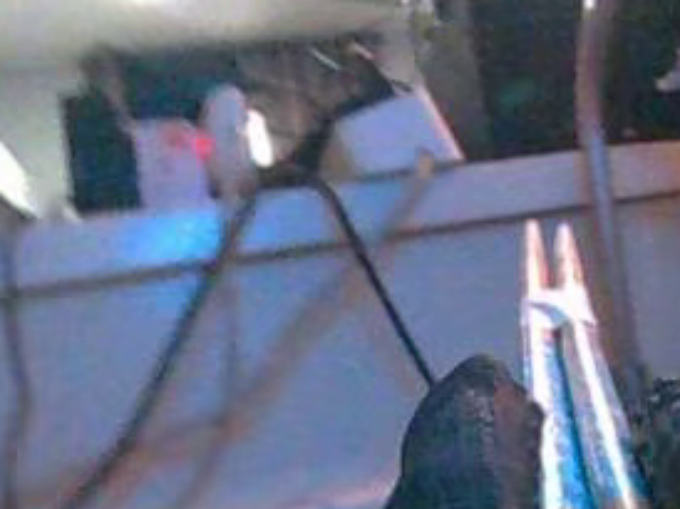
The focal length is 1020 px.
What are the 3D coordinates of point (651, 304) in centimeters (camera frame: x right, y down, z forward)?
(21.5, 3.4, 66.8)

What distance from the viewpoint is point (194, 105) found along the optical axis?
0.691 meters

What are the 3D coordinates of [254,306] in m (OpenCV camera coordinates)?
(-0.050, 0.033, 0.629)

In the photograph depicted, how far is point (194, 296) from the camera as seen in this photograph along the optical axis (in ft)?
2.027

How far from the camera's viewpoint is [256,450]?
0.627 m

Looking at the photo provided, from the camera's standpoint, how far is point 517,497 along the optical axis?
7.6cm

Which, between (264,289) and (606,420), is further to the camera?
(264,289)

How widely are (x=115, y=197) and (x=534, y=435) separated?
24.62 inches

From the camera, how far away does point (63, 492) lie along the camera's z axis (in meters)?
0.597

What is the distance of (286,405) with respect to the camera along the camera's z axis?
0.629 meters

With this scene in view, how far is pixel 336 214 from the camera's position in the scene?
0.627 m

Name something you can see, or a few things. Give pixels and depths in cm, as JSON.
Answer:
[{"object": "faucet", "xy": [594, 78], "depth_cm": 63.1}, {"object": "chopsticks", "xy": [557, 326], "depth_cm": 12.7}]

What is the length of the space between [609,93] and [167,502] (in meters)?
0.379

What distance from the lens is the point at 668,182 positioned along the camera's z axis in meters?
0.666

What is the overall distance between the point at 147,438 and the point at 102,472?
0.103ft

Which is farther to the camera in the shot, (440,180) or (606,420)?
(440,180)

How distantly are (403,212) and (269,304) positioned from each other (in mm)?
101
